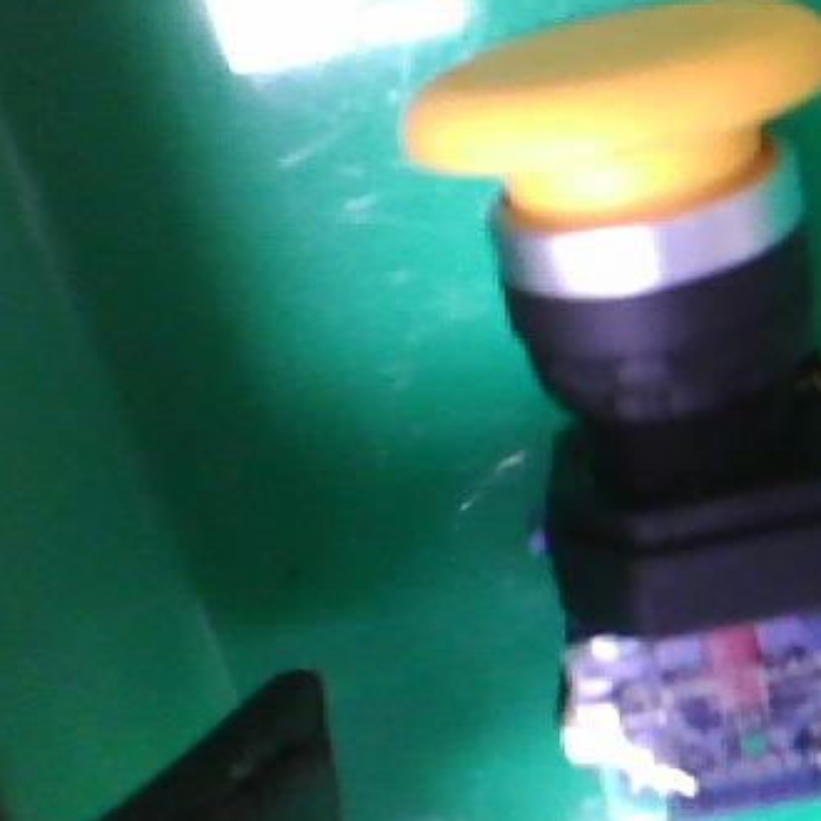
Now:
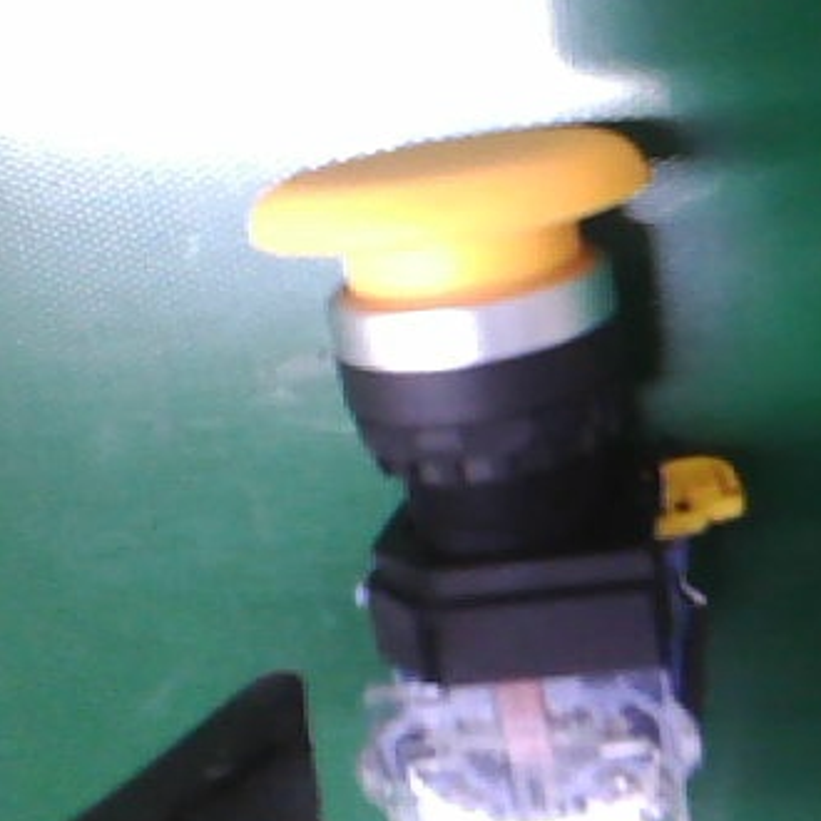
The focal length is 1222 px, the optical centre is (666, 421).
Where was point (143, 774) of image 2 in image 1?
on the gripper
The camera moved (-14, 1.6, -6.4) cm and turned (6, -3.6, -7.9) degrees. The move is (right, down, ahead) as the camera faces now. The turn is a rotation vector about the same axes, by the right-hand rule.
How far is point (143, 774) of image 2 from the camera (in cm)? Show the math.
Same point in image 1: it moves with the camera, so can't triangulate
Estimated depth ≈ 9.3 cm
